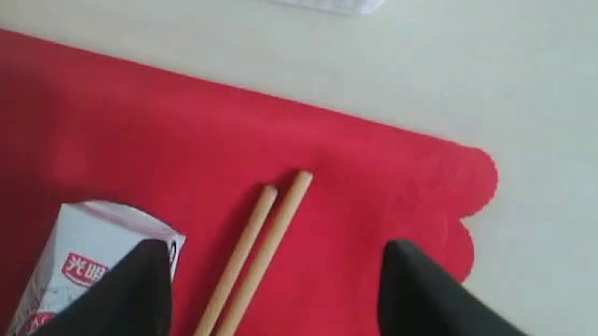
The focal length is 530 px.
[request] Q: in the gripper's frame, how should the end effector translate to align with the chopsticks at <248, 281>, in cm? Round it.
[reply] 1 to the left, 7 down
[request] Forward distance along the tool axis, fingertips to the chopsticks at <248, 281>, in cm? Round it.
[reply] 10
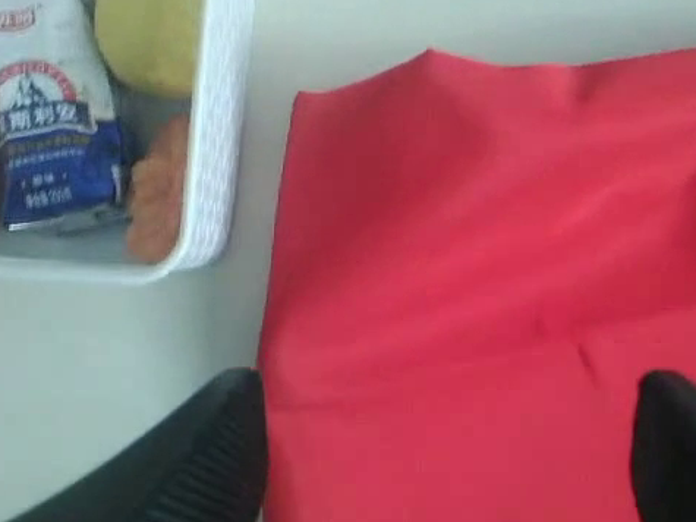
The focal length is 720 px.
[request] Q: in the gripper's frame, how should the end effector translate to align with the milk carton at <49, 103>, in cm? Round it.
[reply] 15 to the left, 2 up
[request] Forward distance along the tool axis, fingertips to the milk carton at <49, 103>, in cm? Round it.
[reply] 18
